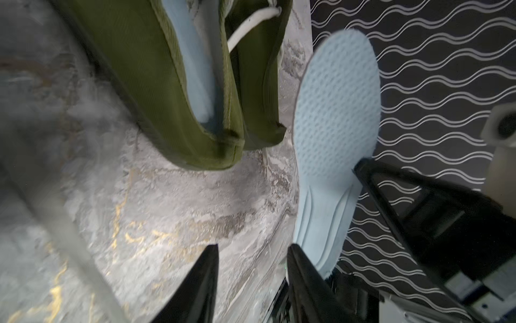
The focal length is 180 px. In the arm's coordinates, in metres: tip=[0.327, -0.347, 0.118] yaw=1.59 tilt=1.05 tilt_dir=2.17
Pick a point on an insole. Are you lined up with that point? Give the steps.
Insole: at (337, 104)
Going straight down, the gripper lands at: (152, 218)
Error right in the picture ≈ 0.087 m
Error up in the picture ≈ 0.090 m
Picture right, in the arm's axes = (cos(yaw), sin(yaw)) = (cos(1.59), sin(1.59)) = (-0.019, 1.000)
Picture up, in the arm's axes = (-sin(yaw), cos(yaw)) = (-1.000, -0.019)
Move = error right × picture right + error up × picture up = 0.087 × (-0.019, 1.000) + 0.090 × (-1.000, -0.019) = (-0.092, 0.085) m
Target = tip + move = (0.327, -0.347) + (-0.092, 0.085) = (0.235, -0.262) m
Length of the move = √((-0.092)² + 0.085²) = 0.125 m
Lined up (within 0.02 m)? 0.125 ≥ 0.02, so no
